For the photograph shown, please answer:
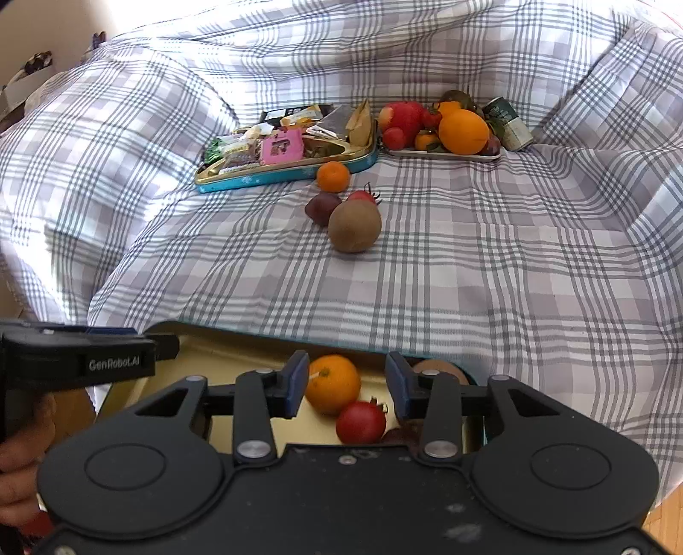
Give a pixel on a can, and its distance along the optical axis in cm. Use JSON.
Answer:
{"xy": [508, 124], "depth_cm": 43.5}

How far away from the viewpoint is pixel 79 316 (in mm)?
335

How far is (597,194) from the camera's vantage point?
12.01 inches

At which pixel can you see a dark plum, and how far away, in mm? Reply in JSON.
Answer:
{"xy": [399, 433], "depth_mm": 200}

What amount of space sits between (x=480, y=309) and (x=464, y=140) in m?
0.257

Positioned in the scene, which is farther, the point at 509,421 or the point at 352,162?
the point at 352,162

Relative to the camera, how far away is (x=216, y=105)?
0.542 meters

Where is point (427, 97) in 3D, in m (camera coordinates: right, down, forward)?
(0.143, -0.335, 0.499)

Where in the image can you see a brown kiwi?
[436, 365]

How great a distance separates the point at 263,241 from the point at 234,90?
41.2cm

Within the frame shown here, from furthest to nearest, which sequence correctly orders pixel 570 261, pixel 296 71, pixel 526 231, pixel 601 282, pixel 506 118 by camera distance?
pixel 296 71 → pixel 506 118 → pixel 526 231 → pixel 570 261 → pixel 601 282

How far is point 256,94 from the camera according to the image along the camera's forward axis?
545 mm

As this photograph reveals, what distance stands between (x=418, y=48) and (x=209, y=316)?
52.8 centimetres

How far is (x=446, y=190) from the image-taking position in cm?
37.7

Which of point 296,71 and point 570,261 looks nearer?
point 570,261

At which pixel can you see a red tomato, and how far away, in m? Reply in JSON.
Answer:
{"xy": [361, 423], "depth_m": 0.203}

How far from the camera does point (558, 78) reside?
346 millimetres

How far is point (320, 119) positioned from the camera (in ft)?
1.686

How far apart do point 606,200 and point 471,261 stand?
21.9 cm

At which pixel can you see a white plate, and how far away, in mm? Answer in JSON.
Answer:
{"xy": [444, 156], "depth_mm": 425}

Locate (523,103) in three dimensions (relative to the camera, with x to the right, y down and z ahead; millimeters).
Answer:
(300, -306, 426)

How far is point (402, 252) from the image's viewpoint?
31.5 cm
